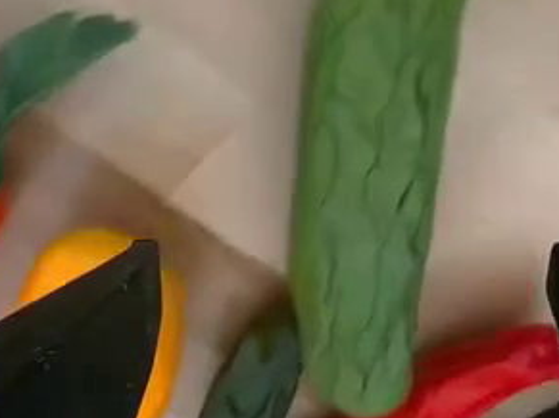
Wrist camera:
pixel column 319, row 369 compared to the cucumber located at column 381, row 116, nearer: The cucumber located at column 381, row 116.
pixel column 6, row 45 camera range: 15.8 cm.
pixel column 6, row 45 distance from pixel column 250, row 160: 6.9 cm.
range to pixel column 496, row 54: 14.8 cm.
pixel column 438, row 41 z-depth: 11.9 cm.
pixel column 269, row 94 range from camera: 16.1 cm.
